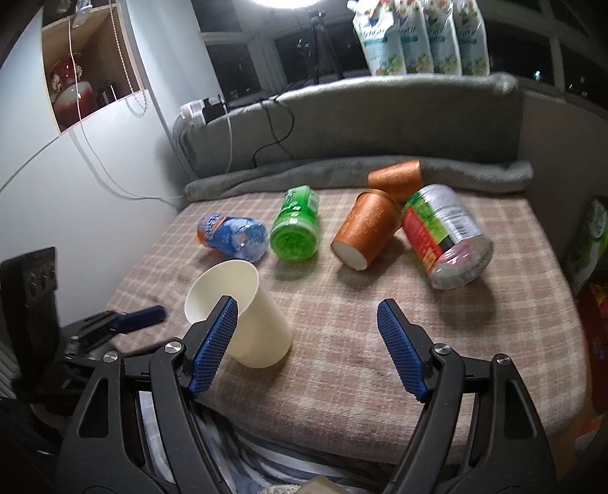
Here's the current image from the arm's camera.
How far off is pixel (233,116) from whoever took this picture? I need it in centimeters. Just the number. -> 47.0
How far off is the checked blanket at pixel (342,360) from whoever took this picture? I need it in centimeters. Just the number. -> 20.0
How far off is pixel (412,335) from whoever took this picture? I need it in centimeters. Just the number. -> 8.0
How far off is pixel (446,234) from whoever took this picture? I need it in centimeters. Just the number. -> 18.8
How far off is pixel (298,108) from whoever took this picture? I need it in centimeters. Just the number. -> 41.0
